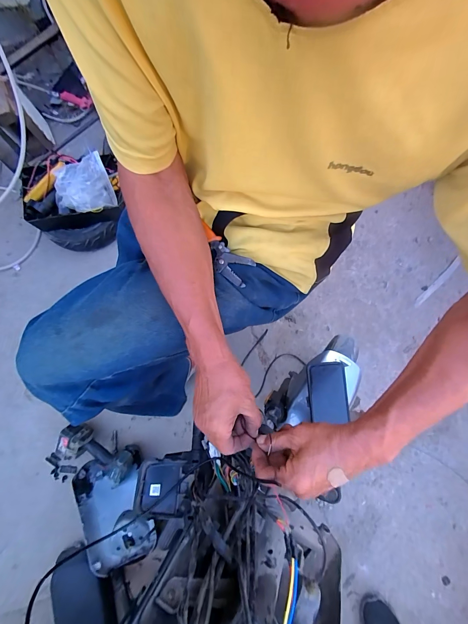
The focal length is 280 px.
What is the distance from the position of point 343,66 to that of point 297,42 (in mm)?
32

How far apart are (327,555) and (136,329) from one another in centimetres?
41.8

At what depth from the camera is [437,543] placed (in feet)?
2.91

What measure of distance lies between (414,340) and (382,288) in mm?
216

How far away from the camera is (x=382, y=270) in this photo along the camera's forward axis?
3.439ft

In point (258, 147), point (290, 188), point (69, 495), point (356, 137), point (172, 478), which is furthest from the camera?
point (69, 495)

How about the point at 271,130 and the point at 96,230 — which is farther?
the point at 96,230

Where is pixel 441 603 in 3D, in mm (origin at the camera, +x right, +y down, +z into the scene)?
(613, 861, 842)

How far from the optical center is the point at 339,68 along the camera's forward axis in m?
0.18

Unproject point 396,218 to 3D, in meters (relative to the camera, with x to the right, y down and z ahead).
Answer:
(0.610, -0.350, 1.067)

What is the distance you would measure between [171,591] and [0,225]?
126.0 cm

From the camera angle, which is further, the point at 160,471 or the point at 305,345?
the point at 305,345

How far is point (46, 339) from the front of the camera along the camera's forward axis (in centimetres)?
37.1

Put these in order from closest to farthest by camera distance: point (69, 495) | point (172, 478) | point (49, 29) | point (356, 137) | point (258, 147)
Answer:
point (356, 137), point (258, 147), point (172, 478), point (69, 495), point (49, 29)

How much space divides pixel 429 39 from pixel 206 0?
5.08 inches

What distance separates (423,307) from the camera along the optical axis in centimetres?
104.5

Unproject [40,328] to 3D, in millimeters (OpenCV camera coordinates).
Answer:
(-262, 22, 385)

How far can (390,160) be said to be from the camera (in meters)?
0.24

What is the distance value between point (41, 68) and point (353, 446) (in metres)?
1.67

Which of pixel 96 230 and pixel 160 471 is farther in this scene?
pixel 96 230

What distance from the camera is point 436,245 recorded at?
105.6cm

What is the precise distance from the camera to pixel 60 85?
45.92 inches

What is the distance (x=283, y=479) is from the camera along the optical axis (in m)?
0.33
